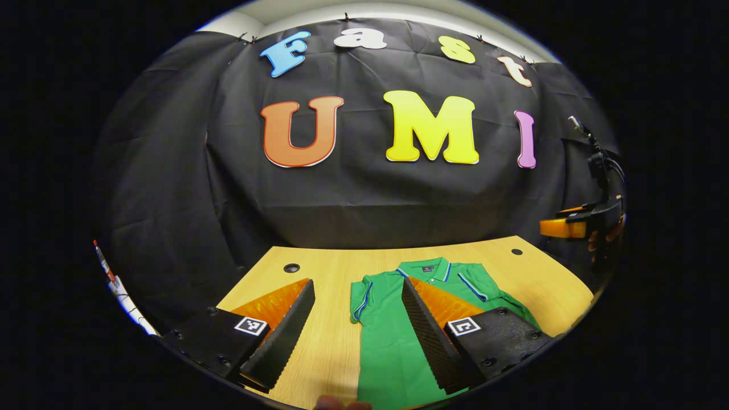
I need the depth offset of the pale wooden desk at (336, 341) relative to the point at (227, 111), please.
-204 mm.
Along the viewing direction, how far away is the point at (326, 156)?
546 mm.
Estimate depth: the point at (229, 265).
547 mm.
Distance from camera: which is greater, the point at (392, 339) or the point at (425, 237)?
The point at (425, 237).
